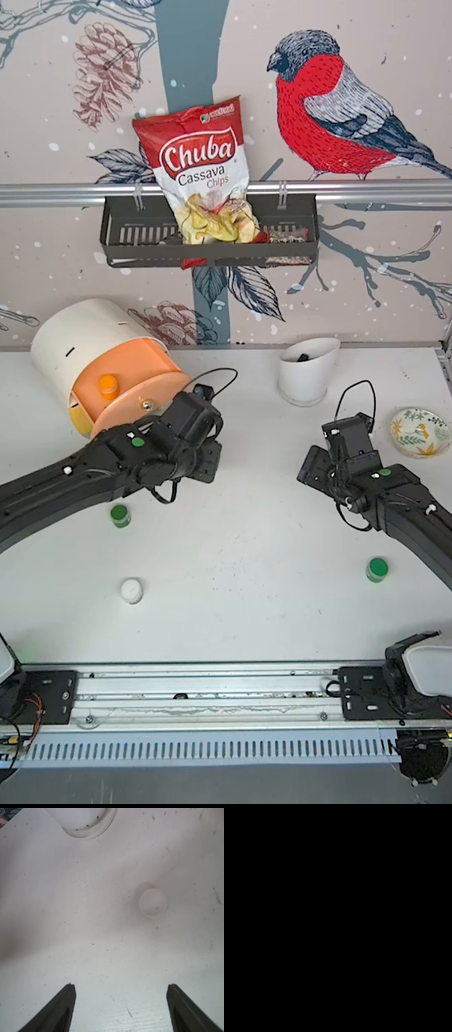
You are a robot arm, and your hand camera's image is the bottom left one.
Would the white can near (152, 902) go between two walls 2 cm apart?
(A) Yes
(B) No
-> B
Out of the white can near (152, 902) and the counter near (75, 924), which is closer in?
(A) the white can
(B) the counter
-> A
Roughly how far is the counter near (75, 924) from the white can near (152, 902) in the actual scene?
(A) 7 cm
(B) 15 cm
-> B
